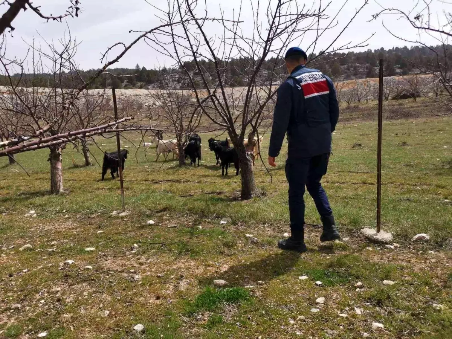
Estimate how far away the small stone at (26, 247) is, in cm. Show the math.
Edges: (19, 248), (32, 246)
Physical size: about 19.7 cm
Apparent size = sqrt((32 - 19)^2 + (248 - 246)^2) = 13 px
Focal length: about 330 px
Distance = focal length * physical size / apparent size = 330 * 19.7 / 13 = 500.1 cm
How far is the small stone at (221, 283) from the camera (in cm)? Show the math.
Edges: (213, 282), (228, 282)
Physical size: about 15.5 cm
Apparent size = 228 - 213 = 15 px
Distance = focal length * physical size / apparent size = 330 * 15.5 / 15 = 341.0 cm
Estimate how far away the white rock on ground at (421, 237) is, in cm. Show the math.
Edges: (411, 238), (429, 238)
Physical size: about 23.4 cm
Apparent size = 429 - 411 = 18 px
Distance = focal length * physical size / apparent size = 330 * 23.4 / 18 = 429.0 cm
